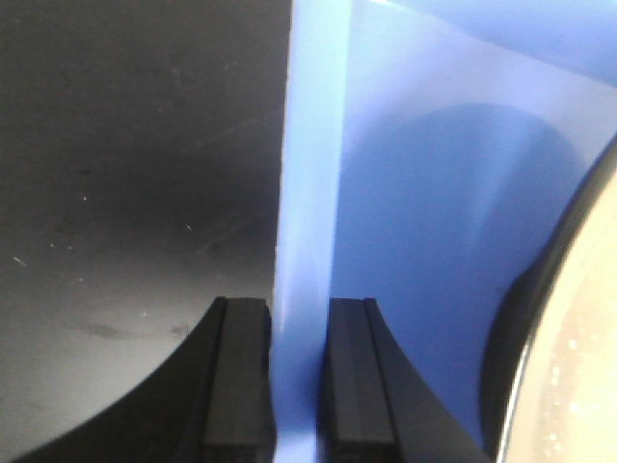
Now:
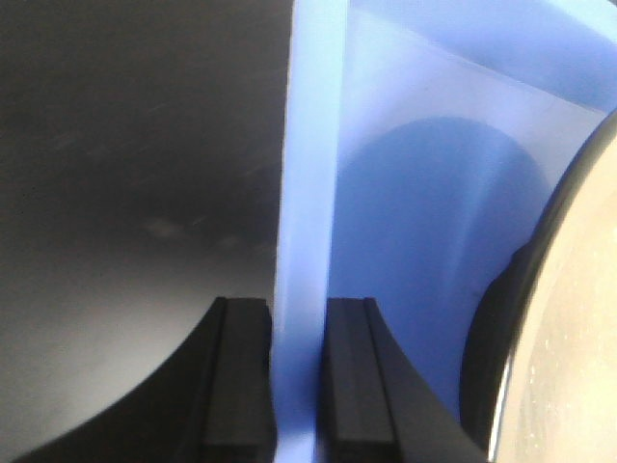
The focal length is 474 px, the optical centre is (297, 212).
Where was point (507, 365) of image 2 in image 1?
moved
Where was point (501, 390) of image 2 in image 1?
moved
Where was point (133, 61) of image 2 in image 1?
[50, 148]
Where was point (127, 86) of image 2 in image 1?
[46, 177]
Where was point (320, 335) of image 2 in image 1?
moved
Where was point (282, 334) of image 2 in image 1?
moved
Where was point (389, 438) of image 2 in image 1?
on the gripper
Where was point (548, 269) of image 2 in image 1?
moved
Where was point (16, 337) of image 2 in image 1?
out of view
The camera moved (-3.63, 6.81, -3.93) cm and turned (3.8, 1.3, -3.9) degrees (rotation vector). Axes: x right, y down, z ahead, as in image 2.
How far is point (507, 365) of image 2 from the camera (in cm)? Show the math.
Same point in image 1: it moved, so can't triangulate
Estimated depth ≈ 9.6 cm
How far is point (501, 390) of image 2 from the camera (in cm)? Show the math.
Same point in image 1: it moved, so can't triangulate
Estimated depth ≈ 9.7 cm
